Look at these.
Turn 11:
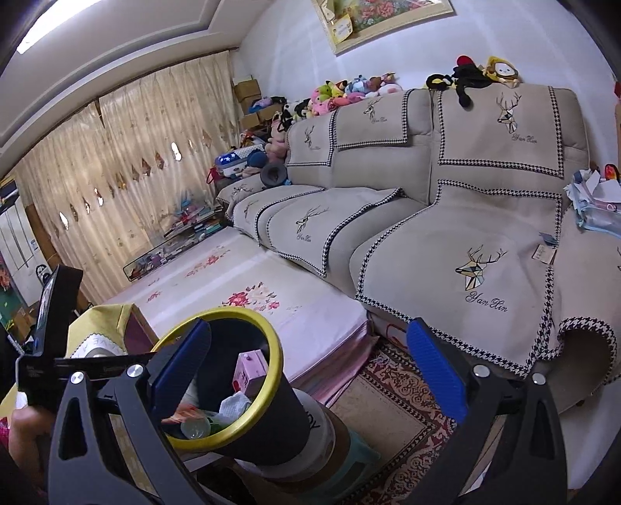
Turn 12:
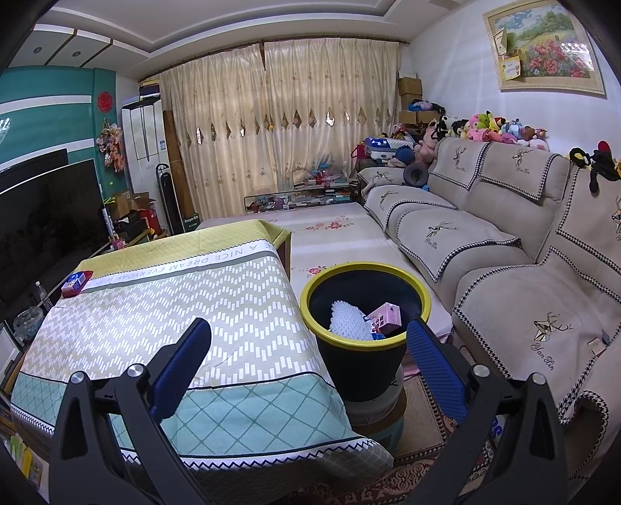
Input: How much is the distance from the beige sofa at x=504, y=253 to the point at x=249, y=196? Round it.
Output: 268 cm
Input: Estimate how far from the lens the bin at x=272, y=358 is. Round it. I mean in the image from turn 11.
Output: 25 cm
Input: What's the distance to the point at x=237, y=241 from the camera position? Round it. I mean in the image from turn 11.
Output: 197 cm
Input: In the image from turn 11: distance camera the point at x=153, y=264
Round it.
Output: 212 cm
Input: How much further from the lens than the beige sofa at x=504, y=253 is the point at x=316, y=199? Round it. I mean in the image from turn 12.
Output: 178 cm
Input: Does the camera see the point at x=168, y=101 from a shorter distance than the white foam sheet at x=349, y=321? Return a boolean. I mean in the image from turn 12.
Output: False
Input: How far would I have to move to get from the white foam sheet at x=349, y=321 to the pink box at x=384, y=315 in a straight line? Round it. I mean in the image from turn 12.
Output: 9 cm
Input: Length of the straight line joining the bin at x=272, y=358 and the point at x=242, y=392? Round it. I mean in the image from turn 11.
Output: 16 cm
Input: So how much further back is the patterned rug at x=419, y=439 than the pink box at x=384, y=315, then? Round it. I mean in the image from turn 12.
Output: 15 cm
